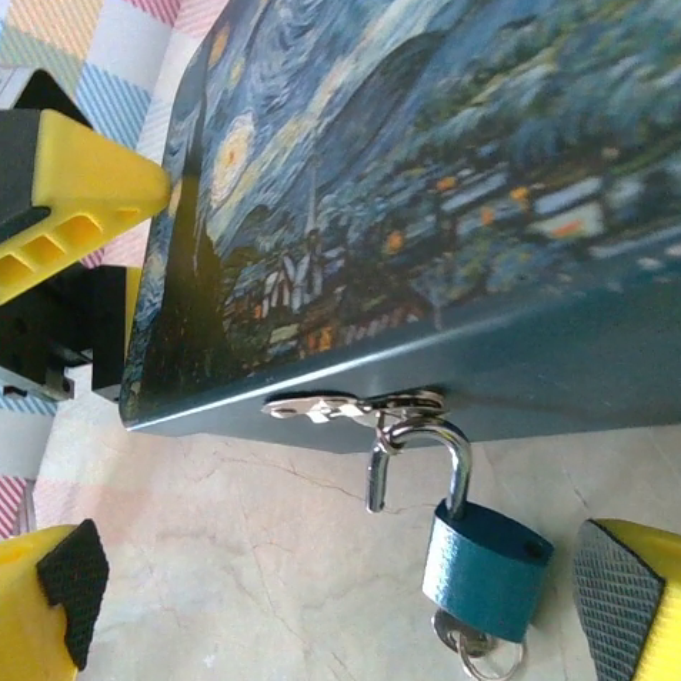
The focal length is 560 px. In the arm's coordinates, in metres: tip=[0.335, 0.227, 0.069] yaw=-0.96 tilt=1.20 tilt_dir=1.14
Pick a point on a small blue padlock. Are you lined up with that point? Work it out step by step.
Small blue padlock: pixel (490, 568)
Where the gripper would land if lowered straight down: (496, 564)
Offset right in the picture: about -0.001 m
Offset up in the picture: about 0.000 m
Picture right, in the arm's axes = (cos(yaw), sin(yaw)) = (cos(-0.96), sin(-0.96)) = (0.574, -0.819)
Picture up, in the arm's axes = (-sin(yaw), cos(yaw)) = (0.819, 0.574)
Move = offset right * picture right + offset up * picture up = -0.001 * (0.574, -0.819) + 0.000 * (0.819, 0.574) = (-0.001, 0.001) m
New position = tip + move = (0.335, 0.227) + (-0.001, 0.001) = (0.334, 0.228) m
Length of the move = sqrt((-0.001)^2 + 0.001^2) = 0.001 m
Lined up (within 0.02 m)? 0.001 < 0.02, so yes
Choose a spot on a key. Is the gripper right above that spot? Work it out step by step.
Key: pixel (474, 650)
Where the gripper would land if lowered straight down: (496, 564)
Offset right in the picture: about -0.021 m
Offset up in the picture: about -0.016 m
Picture right, in the arm's axes = (cos(yaw), sin(yaw)) = (cos(-0.96), sin(-0.96)) = (0.574, -0.819)
Picture up, in the arm's axes = (-sin(yaw), cos(yaw)) = (0.819, 0.574)
Move = offset right * picture right + offset up * picture up = -0.021 * (0.574, -0.819) + (-0.016) * (0.819, 0.574) = (-0.025, 0.008) m
New position = tip + move = (0.335, 0.227) + (-0.025, 0.008) = (0.310, 0.235) m
Length of the move = sqrt((-0.025)^2 + 0.008^2) = 0.026 m
Lined up (within 0.02 m)? 0.026 >= 0.02, so no
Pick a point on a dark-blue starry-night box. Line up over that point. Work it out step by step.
Dark-blue starry-night box: pixel (474, 167)
Where the gripper would land if lowered straight down: (496, 564)
Offset right in the picture: about 0.049 m, after correcting for the viewing angle (in raw pixels, the point is left of the landing spot)
Offset up in the picture: about 0.038 m
Picture right, in the arm's axes = (cos(yaw), sin(yaw)) = (cos(-0.96), sin(-0.96)) = (0.574, -0.819)
Picture up, in the arm's axes = (-sin(yaw), cos(yaw)) = (0.819, 0.574)
Move = offset right * picture right + offset up * picture up = 0.049 * (0.574, -0.819) + 0.038 * (0.819, 0.574) = (0.059, -0.018) m
New position = tip + move = (0.335, 0.227) + (0.059, -0.018) = (0.394, 0.209) m
Length of the move = sqrt(0.059^2 + (-0.018)^2) = 0.062 m
Already lined up (within 0.02 m)? 0.062 >= 0.02, so no
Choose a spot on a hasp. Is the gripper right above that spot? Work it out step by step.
Hasp: pixel (347, 411)
Where the gripper would land if lowered straight down: (496, 564)
Offset right in the picture: about 0.005 m, after correcting for the viewing angle (in raw pixels, the point is left of the landing spot)
Offset up in the picture: about 0.023 m
Picture right, in the arm's axes = (cos(yaw), sin(yaw)) = (cos(-0.96), sin(-0.96)) = (0.574, -0.819)
Picture up, in the arm's axes = (-sin(yaw), cos(yaw)) = (0.819, 0.574)
Move = offset right * picture right + offset up * picture up = 0.005 * (0.574, -0.819) + 0.023 * (0.819, 0.574) = (0.022, 0.009) m
New position = tip + move = (0.335, 0.227) + (0.022, 0.009) = (0.357, 0.236) m
Length of the move = sqrt(0.022^2 + 0.009^2) = 0.024 m
Lined up (within 0.02 m)? 0.024 >= 0.02, so no
